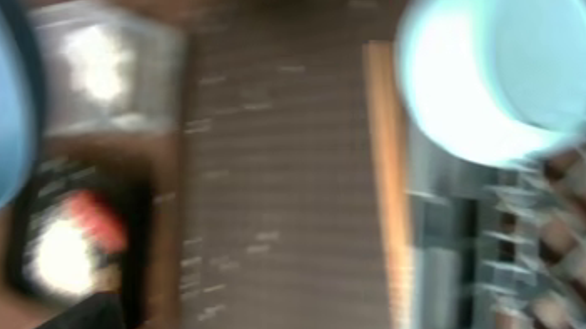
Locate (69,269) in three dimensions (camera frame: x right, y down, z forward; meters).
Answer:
(-0.267, 0.127, 0.719)

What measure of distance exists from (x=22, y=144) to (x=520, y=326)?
0.316 metres

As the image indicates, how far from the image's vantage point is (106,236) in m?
0.654

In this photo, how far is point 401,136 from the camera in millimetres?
415

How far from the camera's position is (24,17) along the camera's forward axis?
0.297 m

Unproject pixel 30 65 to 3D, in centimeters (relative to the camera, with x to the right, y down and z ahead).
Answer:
(-13.1, -5.1, 29.9)

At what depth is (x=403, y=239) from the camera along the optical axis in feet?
1.346

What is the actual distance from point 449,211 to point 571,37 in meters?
0.124

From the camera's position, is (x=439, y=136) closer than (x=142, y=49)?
Yes

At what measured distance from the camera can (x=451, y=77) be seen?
0.267 m

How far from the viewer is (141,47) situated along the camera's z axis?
58.3cm

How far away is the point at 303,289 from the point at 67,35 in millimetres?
402

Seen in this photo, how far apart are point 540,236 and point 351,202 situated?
15.6cm

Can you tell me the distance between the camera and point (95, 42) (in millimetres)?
619

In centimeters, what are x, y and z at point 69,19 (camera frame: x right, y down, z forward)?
(-23.3, -15.5, 61.1)

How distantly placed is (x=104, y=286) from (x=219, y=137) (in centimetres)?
23.5

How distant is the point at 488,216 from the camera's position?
1.177ft

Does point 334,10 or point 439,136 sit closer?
point 439,136

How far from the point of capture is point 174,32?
0.613m

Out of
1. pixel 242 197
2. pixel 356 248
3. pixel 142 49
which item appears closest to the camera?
pixel 356 248

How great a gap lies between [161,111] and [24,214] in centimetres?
31.3

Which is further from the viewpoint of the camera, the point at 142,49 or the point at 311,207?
the point at 142,49

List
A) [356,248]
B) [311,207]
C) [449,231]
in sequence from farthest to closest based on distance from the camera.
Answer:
[311,207]
[356,248]
[449,231]
